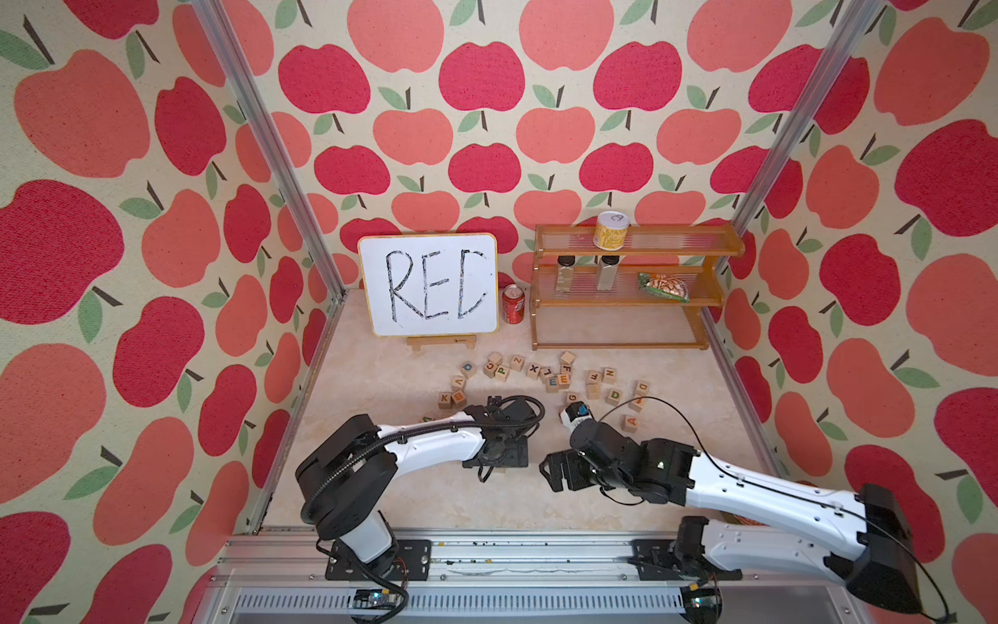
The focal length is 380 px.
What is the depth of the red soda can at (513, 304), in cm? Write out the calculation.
True span: about 12.2 cm
Opposite edges: (513, 284), (513, 324)
Span in pixels = 324 - 284 = 40 px
Distance = focal length * true span / span in pixels = 380 * 12.2 / 40 = 115.9 cm
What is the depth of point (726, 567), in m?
0.614
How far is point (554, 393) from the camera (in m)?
0.988
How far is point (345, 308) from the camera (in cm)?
119.5
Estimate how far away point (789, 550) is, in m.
0.523
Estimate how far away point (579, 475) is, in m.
0.669
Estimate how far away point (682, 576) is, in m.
0.730
